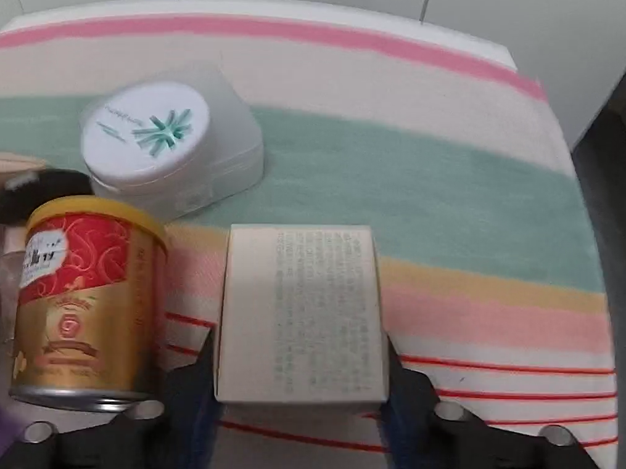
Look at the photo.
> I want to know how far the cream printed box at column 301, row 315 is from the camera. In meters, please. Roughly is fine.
0.10 m
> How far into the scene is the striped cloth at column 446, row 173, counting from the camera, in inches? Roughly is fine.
7 in
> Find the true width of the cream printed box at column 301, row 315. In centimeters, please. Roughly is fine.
4 cm
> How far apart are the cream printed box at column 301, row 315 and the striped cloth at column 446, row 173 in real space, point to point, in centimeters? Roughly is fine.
13 cm
